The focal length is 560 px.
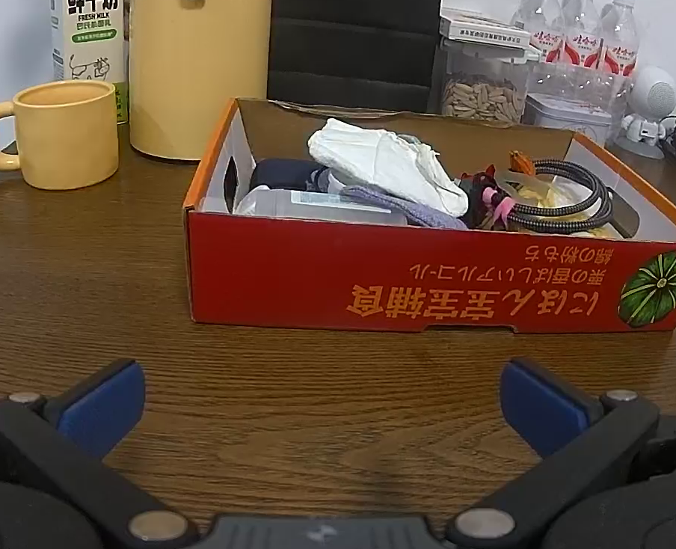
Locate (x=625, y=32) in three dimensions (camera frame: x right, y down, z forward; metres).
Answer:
(0.411, -0.332, 0.661)

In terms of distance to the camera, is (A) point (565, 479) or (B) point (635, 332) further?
(B) point (635, 332)

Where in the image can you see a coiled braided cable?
(573, 192)

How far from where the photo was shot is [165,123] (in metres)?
0.49

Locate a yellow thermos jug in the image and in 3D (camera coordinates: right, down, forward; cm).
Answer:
[199,24], at (-12.1, -21.7, 44.2)

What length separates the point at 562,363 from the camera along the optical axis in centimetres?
30.8

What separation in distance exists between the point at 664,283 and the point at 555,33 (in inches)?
18.80

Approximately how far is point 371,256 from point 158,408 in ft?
0.43

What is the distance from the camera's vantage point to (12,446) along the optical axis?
0.08 metres

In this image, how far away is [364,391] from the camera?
0.28 meters

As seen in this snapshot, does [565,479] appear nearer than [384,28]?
Yes

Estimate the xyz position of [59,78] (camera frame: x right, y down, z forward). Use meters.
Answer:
(-0.313, -0.215, 0.543)

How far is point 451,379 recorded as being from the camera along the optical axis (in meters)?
0.29

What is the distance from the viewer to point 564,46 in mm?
662

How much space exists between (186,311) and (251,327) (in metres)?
0.04

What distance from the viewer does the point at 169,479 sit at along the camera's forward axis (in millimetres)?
219

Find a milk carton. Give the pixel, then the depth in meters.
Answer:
[87, 10], 0.502 meters

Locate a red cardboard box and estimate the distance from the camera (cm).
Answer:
(401, 279), 29.7 cm

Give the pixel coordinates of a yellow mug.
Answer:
[65,133]

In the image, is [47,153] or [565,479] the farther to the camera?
[47,153]

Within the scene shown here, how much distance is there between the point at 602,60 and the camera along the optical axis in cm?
66.9

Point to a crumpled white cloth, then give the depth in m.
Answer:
(387, 164), 0.368 m

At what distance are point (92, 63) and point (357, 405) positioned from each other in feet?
1.58
